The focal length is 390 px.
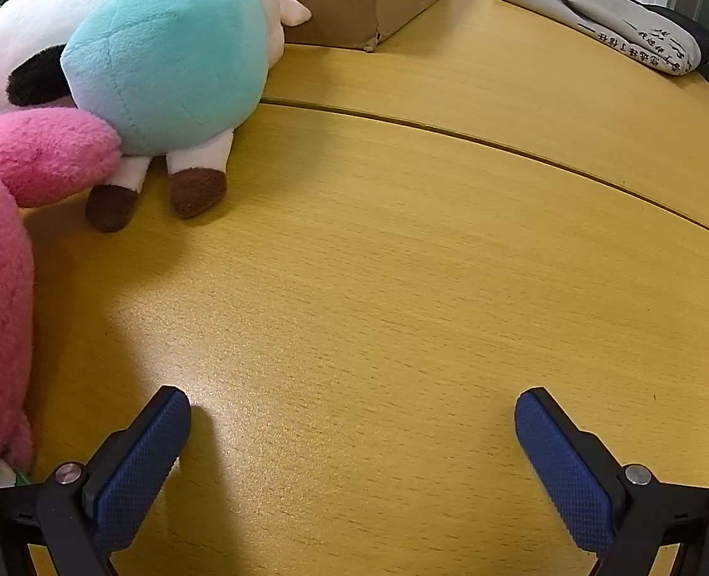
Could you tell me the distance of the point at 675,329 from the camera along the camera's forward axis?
0.415 ft

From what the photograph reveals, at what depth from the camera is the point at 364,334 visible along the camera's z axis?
0.426ft

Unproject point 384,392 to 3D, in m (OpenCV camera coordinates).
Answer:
(0.009, 0.033, 0.118)

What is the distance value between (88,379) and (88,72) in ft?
0.40

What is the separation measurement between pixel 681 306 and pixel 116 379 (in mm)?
238

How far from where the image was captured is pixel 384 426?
112 millimetres

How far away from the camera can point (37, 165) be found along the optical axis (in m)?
0.10

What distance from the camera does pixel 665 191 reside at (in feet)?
0.59

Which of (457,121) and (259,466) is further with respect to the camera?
(457,121)

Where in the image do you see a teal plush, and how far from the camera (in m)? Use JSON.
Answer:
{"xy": [168, 55], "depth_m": 0.120}

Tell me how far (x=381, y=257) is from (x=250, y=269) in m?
0.05

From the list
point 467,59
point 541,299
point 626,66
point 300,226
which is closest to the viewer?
point 541,299

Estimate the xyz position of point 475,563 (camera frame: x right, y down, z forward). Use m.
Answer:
(0.034, 0.078, 0.086)

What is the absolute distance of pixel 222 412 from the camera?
0.11 meters

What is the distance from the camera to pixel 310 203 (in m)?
0.17

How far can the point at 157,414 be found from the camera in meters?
0.09

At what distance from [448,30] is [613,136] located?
197mm
